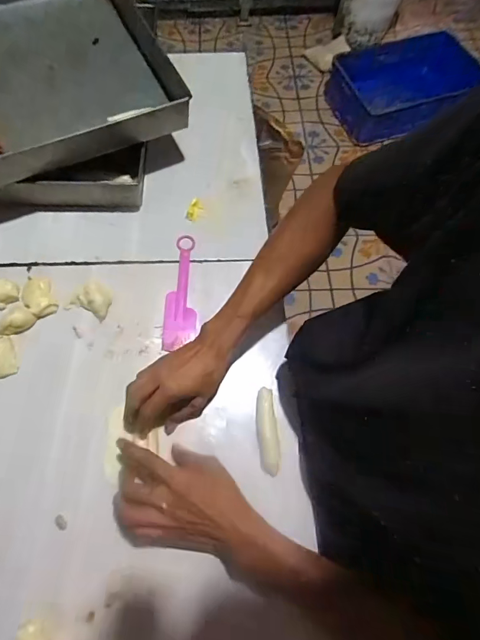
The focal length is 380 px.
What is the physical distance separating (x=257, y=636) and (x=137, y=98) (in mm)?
987

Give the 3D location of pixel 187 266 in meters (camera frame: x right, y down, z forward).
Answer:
(-0.086, -0.086, 0.570)

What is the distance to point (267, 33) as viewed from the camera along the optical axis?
2157 mm

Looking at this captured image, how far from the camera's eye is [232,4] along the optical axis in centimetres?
208.4

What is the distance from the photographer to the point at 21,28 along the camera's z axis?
0.660 metres

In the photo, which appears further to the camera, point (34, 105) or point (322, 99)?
point (322, 99)

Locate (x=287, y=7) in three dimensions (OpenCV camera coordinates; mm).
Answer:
(252, -1837, 2169)

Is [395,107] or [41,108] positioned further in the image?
[395,107]

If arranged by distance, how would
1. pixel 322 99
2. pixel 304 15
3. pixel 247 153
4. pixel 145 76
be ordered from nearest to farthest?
1. pixel 247 153
2. pixel 145 76
3. pixel 322 99
4. pixel 304 15

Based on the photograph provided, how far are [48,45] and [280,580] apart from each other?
0.974 m

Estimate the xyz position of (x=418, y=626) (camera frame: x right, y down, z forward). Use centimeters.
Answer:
(13.8, 24.7, 36.2)

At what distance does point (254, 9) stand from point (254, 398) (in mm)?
2435

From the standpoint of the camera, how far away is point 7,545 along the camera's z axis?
410mm

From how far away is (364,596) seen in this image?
0.380 m

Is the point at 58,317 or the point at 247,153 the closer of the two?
the point at 58,317

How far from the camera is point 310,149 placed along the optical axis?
5.929ft

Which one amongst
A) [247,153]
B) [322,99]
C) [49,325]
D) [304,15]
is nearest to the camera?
[49,325]

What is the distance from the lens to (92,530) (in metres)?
0.433

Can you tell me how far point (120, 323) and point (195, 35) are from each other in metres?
2.412

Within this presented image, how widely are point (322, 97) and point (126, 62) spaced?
4.929 feet

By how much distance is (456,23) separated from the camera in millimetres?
2206

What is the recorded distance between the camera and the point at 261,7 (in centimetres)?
211.6

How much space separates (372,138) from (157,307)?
73.47 inches
